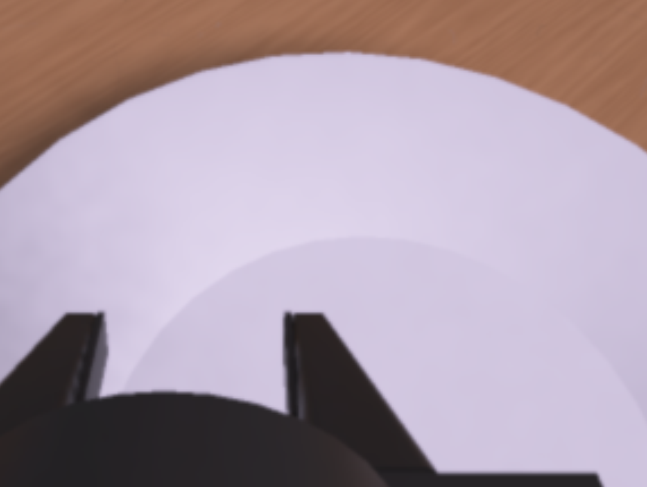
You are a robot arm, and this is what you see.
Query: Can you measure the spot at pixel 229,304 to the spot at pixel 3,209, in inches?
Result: 2.6 inches
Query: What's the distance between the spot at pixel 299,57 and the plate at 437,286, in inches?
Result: 3.1 inches
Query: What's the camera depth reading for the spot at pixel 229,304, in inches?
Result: 9.7 inches
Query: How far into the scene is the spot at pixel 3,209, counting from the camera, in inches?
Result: 9.2 inches
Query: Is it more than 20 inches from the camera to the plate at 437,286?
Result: no
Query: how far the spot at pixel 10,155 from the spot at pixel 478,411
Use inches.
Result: 5.8 inches
